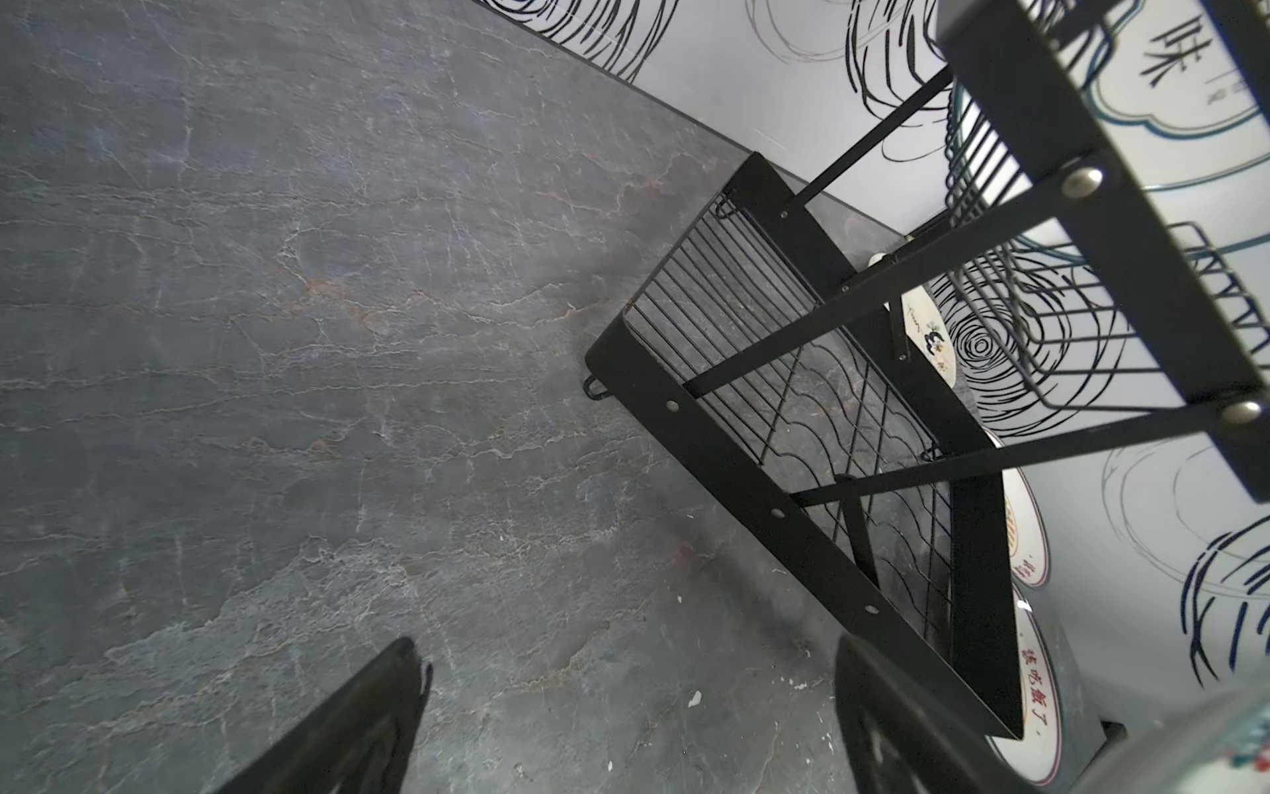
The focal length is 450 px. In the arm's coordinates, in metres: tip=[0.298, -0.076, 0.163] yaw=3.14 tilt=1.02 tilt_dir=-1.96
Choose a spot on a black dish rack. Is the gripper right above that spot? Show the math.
Black dish rack: pixel (756, 354)
Where the gripper would land: (455, 644)
Offset right in the picture: about 0.098 m
Offset up in the picture: about 0.120 m
Picture right, in the arm's axes = (cos(yaw), sin(yaw)) = (cos(3.14), sin(3.14)) = (-1.000, 0.002)
Picture up, in the arm's axes = (-sin(yaw), cos(yaw)) = (-0.002, -1.000)
Move = offset right * picture right + offset up * picture up = 0.098 * (-1.000, 0.002) + 0.120 * (-0.002, -1.000) = (-0.098, -0.120) m
Target = tip + move = (0.298, -0.076) + (-0.098, -0.120) = (0.200, -0.196) m
Length of the move = sqrt((-0.098)^2 + (-0.120)^2) = 0.155 m
Lined up (within 0.02 m)? 0.155 >= 0.02, so no
